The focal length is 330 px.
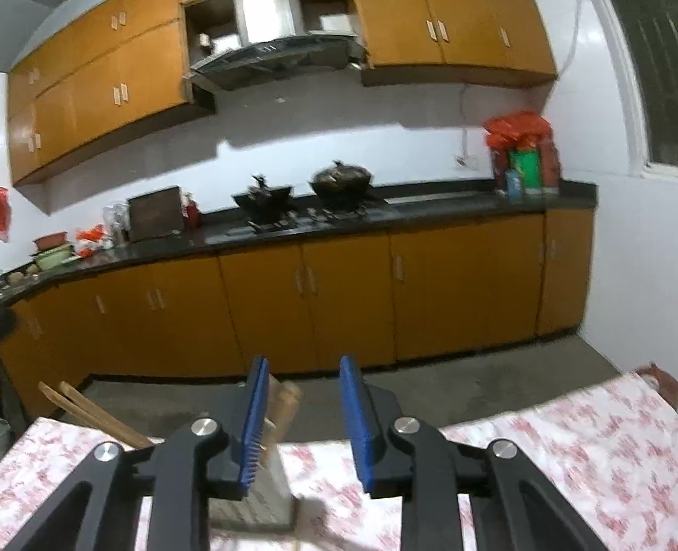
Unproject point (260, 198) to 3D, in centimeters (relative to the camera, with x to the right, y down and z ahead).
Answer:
(-36.6, -36.5, 148.3)

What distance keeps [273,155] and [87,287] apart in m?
1.330

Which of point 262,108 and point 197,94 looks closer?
point 197,94

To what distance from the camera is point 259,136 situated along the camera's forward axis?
177.2cm

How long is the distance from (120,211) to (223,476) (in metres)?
2.266

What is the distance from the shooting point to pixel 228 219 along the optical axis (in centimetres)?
190.2

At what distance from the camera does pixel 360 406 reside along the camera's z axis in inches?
3.58

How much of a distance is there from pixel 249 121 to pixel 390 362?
1562 mm

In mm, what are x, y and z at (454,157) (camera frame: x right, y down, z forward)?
(713, -712, 1814)

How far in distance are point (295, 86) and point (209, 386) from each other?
178.4 cm

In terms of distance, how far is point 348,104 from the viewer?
1729 mm

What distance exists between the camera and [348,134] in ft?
5.837

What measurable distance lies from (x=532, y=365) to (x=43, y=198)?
3530mm

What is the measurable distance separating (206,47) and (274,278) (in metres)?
1.477

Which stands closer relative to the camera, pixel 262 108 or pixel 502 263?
pixel 502 263

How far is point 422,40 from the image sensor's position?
1288 mm

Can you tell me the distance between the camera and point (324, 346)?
153.9 centimetres

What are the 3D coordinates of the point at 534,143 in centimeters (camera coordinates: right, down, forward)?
(114.1, -75.3, 152.9)

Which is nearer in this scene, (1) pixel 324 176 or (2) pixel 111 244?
(1) pixel 324 176

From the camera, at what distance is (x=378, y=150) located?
1808mm

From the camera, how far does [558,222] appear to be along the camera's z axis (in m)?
1.352
